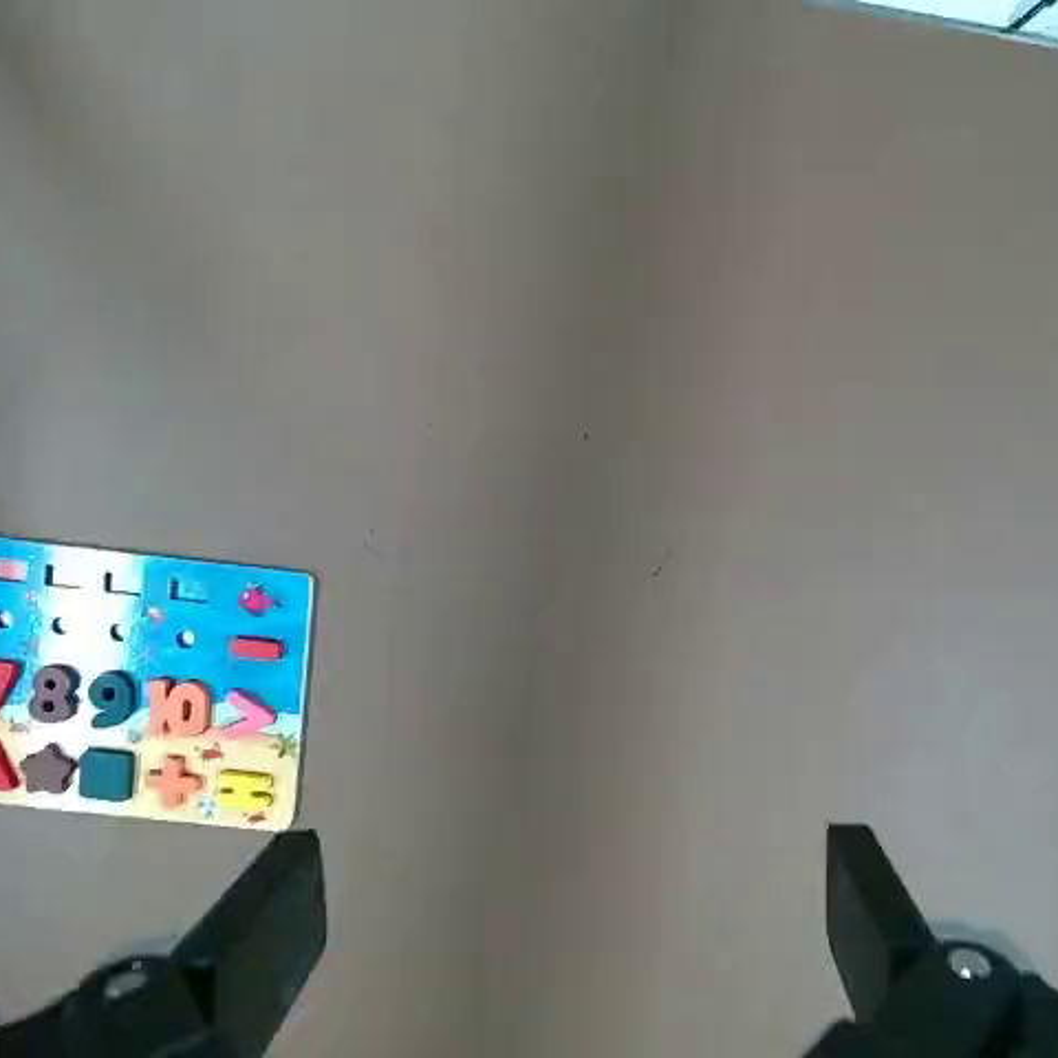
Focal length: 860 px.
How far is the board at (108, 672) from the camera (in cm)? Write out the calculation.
Physical span ≈ 17.8 cm
Opposite edges: (95, 811), (121, 553)
Span in pixels = √((121 − 95)² + (811 − 553)²) = 259 px
Depth = focal length × physical span ÷ span in pixels = 860 × 17.8 ÷ 259 = 59.1 cm
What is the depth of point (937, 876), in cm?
59.3
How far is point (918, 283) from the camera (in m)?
0.568
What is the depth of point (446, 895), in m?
0.587
